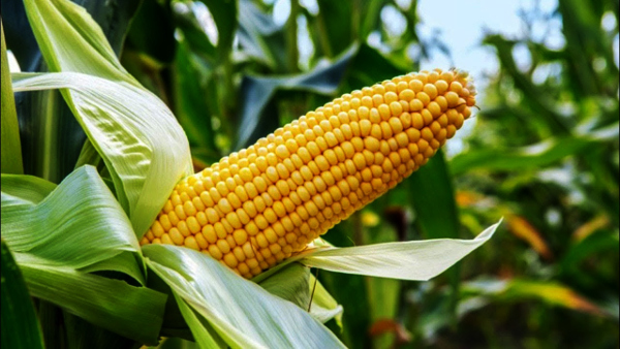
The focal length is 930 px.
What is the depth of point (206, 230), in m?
0.41
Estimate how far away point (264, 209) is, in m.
0.42
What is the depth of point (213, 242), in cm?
41.7
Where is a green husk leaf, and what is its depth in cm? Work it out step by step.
Pixel: (391, 258)
Endpoints: (254, 279), (492, 235)
Apparent span = sqrt((492 - 254)**2 + (279 - 235)**2) = 242 px
Actual span ~ 11.0 cm
Distance from the camera = focal length * actual span / apparent span = 930 * 11.0 / 242 = 42.3 cm
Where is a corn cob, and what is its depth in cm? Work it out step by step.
Pixel: (314, 171)
Endpoints: (141, 243), (472, 88)
Apparent span = sqrt((472 - 141)**2 + (243 - 88)**2) = 365 px
Actual span ~ 16.7 cm
Distance from the camera = focal length * actual span / apparent span = 930 * 16.7 / 365 = 42.6 cm
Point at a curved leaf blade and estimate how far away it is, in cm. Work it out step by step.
Pixel: (125, 138)
Endpoints: (67, 72), (171, 190)
Apparent span = sqrt((171 - 67)**2 + (190 - 72)**2) = 157 px
Actual span ~ 7.0 cm
Distance from the camera = focal length * actual span / apparent span = 930 * 7.0 / 157 = 41.5 cm
